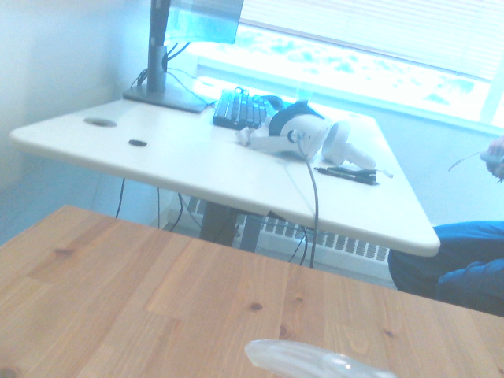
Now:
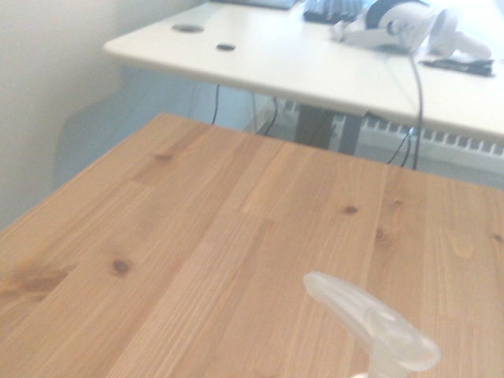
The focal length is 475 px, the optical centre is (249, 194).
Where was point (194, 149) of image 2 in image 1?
[99, 243]
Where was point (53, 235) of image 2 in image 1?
out of view
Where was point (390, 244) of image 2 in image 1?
[293, 341]
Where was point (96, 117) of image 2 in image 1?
out of view
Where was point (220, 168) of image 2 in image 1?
[125, 263]
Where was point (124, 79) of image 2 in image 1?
[26, 169]
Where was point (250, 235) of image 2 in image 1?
[154, 335]
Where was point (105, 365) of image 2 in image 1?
out of view
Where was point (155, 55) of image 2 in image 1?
[63, 147]
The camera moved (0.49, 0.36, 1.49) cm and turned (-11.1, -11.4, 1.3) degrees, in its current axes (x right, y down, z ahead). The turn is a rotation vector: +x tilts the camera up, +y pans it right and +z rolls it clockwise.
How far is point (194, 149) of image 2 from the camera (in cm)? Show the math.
In image 1: (99, 243)
Lens distortion: small
Corrected for the turn = (99, 243) rotated by (11.1, 11.4, -1.3) degrees = (198, 152)
Parallax in x = 198 - 194 = 4 px, too small to triangulate
Depth ≈ 59.8 cm
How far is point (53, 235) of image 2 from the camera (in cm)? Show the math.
In image 1: out of view, so can't triangulate
Depth ≈ 43.7 cm
